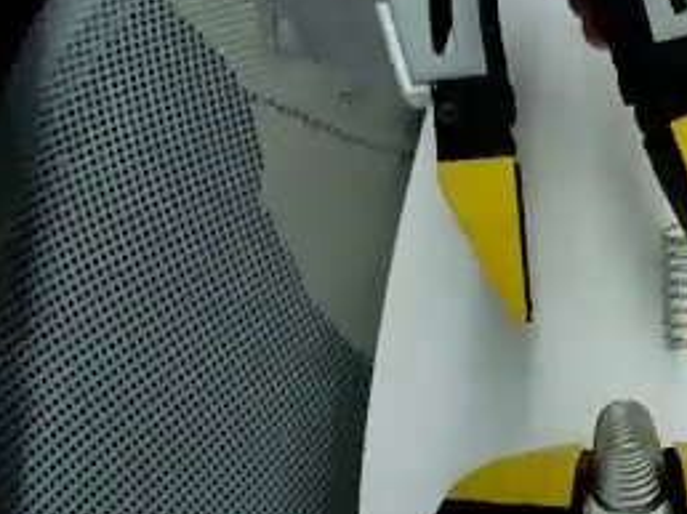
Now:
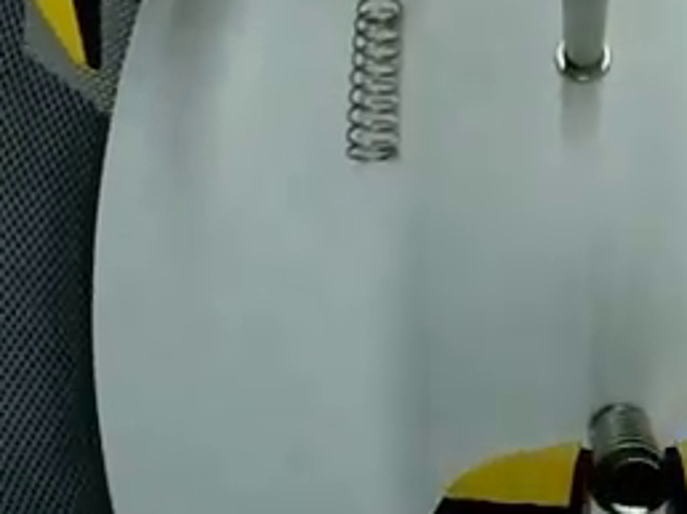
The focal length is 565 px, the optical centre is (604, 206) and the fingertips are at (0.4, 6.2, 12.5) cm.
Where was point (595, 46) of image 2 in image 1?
out of view
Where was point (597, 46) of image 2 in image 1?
out of view
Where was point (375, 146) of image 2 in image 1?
[684, 338]
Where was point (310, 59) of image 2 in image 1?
[628, 274]
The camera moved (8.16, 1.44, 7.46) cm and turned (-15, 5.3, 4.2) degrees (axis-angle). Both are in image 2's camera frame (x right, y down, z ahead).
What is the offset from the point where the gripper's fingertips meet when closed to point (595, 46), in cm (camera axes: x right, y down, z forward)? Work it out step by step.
In image 1: out of view, so can't triangulate
Estimated depth ≈ 15.3 cm
Right of the camera = (x − centre x) × depth ÷ focal length = (595 − 604) × 15.3 ÷ 565 = -0.2 cm
Down from the camera = (y − centre y) × depth ÷ focal length = (46 − 206) × 15.3 ÷ 565 = -4.3 cm
Offset = (right, down, depth) − fingertips = (-0.2, -4.3, 15.3) − (0.4, 6.2, 12.5) = (-0.6, -10.5, 2.8) cm
Between the fingers? no
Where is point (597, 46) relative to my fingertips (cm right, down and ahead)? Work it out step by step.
In image 1: out of view, so can't triangulate
Estimated depth ≈ 15.4 cm
Right of the camera = (x − centre x) × depth ÷ focal length = (597 − 604) × 15.4 ÷ 565 = -0.2 cm
Down from the camera = (y − centre y) × depth ÷ focal length = (46 − 206) × 15.4 ÷ 565 = -4.4 cm
Offset = (right, down, depth) − fingertips = (-0.2, -4.4, 15.4) − (0.4, 6.2, 12.5) = (-0.6, -10.6, 2.9) cm
Between the fingers? no
